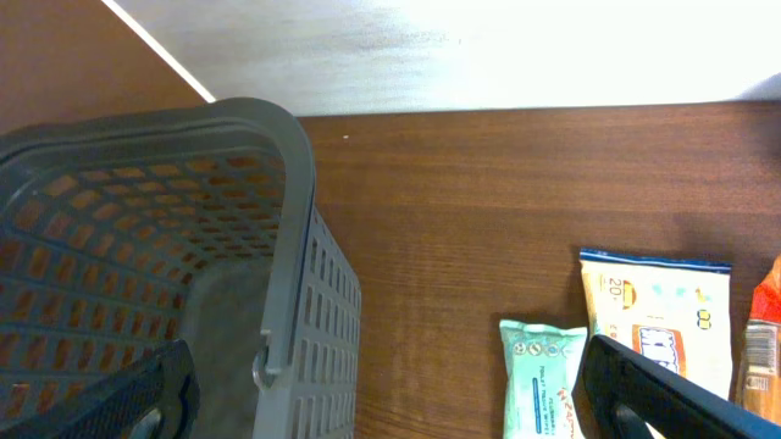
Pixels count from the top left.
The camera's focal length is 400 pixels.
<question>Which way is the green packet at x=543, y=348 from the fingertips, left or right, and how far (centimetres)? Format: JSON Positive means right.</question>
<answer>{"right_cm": 15.3}</answer>
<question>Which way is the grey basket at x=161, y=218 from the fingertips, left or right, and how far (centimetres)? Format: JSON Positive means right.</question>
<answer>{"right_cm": -24.0}</answer>
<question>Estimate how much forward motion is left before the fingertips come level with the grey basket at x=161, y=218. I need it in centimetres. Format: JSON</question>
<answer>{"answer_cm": 29.7}</answer>
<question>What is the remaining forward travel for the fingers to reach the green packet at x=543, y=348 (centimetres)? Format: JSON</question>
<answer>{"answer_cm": 23.0}</answer>
